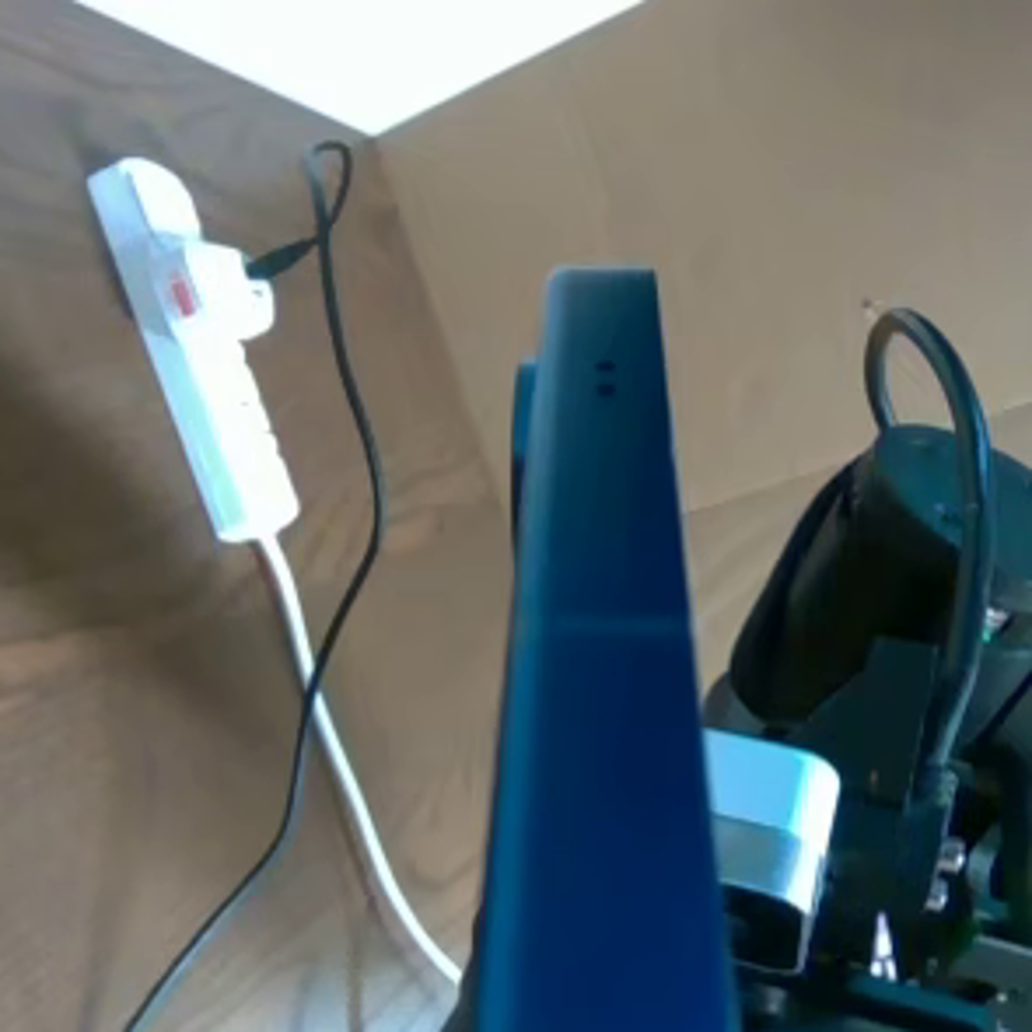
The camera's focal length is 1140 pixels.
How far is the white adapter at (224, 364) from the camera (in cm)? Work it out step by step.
True size ~ 20.2 cm
Opposite edges: (148, 162), (283, 522)
Apparent size = sqrt((283 - 148)**2 + (522 - 162)**2) = 384 px
Distance from the camera = focal length * true size / apparent size = 1140 * 20.2 / 384 = 60.0 cm
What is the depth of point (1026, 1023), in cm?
26.9
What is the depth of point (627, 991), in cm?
6.5
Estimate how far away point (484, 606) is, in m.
0.95
